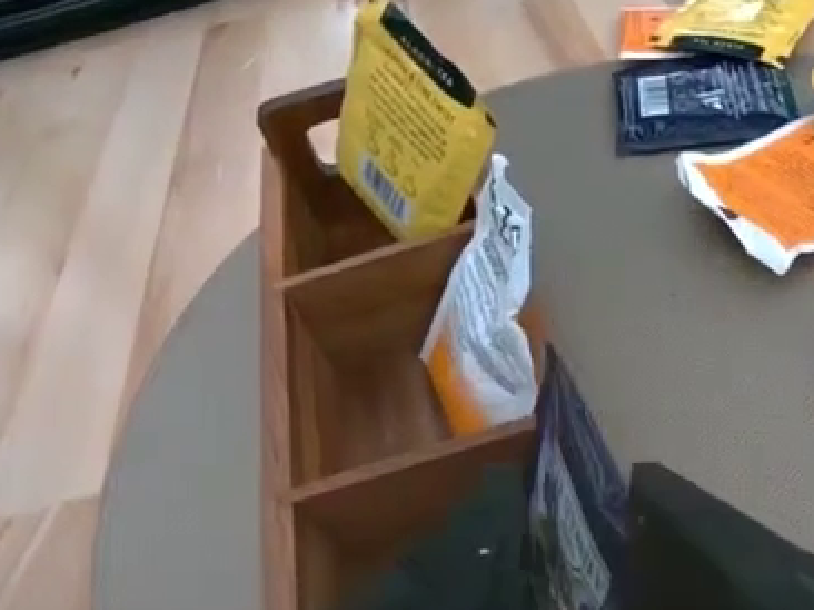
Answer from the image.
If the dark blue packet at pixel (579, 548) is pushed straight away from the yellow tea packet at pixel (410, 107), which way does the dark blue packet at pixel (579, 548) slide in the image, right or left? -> right
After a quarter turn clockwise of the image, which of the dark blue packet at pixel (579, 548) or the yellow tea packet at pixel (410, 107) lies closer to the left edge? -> the dark blue packet
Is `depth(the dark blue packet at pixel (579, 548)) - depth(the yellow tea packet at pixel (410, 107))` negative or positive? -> negative
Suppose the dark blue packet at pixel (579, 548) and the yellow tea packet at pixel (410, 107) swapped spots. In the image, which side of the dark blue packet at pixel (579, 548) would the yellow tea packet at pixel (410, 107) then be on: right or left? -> right
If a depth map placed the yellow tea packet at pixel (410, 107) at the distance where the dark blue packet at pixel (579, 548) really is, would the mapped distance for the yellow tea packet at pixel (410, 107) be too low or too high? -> too low
